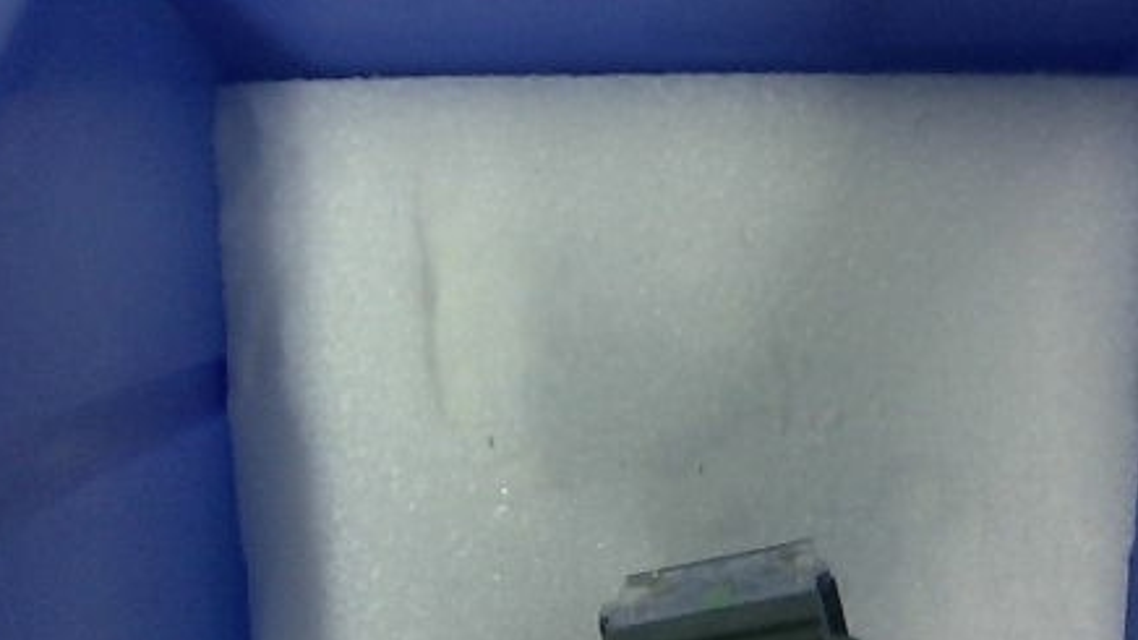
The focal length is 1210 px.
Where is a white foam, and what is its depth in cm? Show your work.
Position in the image: (572, 333)
Opposite edges: (241, 500), (1135, 461)
Size in pixels = √((1135 - 241)² + (500 - 461)²) = 895 px
Physical size ≈ 16.8 cm
Distance = focal length · physical size / size in pixels = 1210 · 16.8 / 895 = 22.7 cm
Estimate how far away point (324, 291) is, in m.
0.226
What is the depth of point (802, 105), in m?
0.220
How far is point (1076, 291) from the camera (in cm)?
22.1
